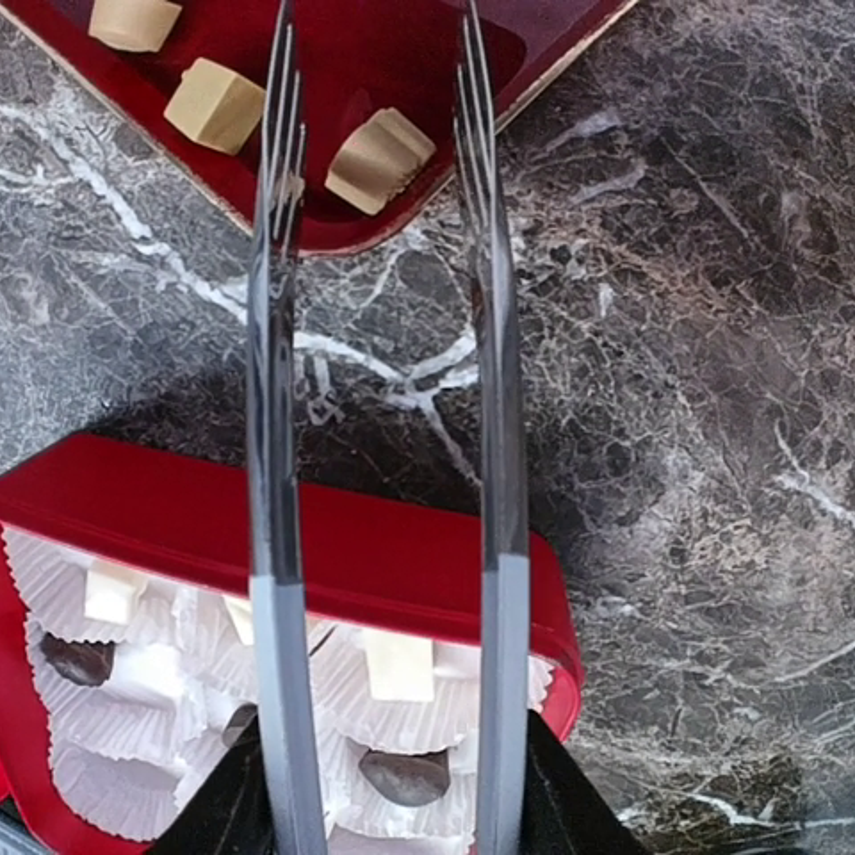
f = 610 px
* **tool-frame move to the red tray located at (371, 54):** Left by 0.7 cm / up by 11.6 cm / forward by 11.1 cm.
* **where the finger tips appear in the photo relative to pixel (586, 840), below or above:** Above.
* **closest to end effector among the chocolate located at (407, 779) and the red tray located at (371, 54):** The chocolate.
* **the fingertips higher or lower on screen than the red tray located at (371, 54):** Lower.
